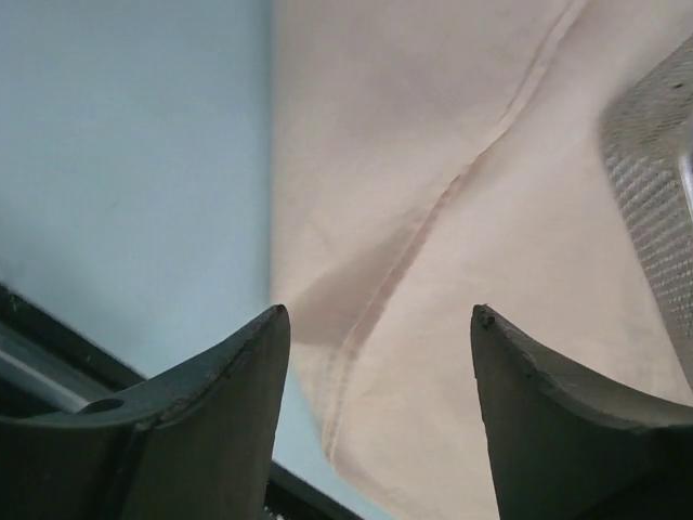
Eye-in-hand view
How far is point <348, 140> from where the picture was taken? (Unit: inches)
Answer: 9.1 in
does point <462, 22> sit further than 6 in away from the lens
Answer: yes
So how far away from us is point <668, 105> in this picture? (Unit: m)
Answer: 0.240 m
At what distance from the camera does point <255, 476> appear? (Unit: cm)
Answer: 11.1 cm
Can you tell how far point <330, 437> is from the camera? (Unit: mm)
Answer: 285 mm
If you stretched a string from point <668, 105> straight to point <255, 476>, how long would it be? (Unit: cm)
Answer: 27.2 cm
